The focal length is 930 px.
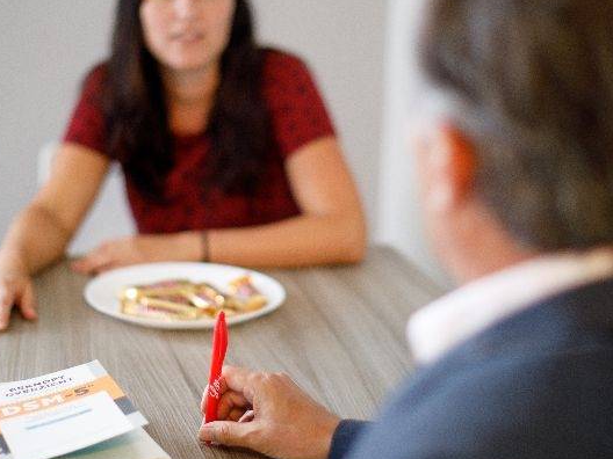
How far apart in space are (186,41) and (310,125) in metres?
0.32

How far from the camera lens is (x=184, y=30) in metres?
1.95

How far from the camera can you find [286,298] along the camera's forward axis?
1.60 m

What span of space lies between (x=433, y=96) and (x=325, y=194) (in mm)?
1306

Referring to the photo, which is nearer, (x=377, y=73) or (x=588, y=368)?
(x=588, y=368)

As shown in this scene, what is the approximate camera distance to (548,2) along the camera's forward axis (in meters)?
0.54

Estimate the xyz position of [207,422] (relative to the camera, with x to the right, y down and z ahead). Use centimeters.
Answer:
(-12, 23, 111)

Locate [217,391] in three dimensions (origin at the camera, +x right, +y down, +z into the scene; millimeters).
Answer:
(-106, 193, 1116)

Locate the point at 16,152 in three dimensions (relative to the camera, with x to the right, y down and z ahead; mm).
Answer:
(-920, -245, 2914)

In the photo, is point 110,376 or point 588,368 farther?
point 110,376

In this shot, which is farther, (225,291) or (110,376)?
(225,291)

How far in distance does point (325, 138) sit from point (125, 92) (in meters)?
0.45

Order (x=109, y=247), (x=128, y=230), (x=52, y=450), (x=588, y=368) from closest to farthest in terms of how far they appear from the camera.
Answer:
1. (x=588, y=368)
2. (x=52, y=450)
3. (x=109, y=247)
4. (x=128, y=230)

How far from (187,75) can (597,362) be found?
65.9 inches

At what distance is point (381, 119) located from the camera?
3.22 metres

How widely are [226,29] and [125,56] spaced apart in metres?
0.23

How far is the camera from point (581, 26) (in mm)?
535

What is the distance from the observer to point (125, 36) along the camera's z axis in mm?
2039

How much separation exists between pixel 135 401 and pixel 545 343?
0.73 meters

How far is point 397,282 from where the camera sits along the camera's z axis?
5.61 feet

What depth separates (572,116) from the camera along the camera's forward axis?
1.78ft

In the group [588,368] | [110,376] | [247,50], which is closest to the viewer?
[588,368]

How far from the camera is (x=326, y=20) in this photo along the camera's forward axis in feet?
10.1
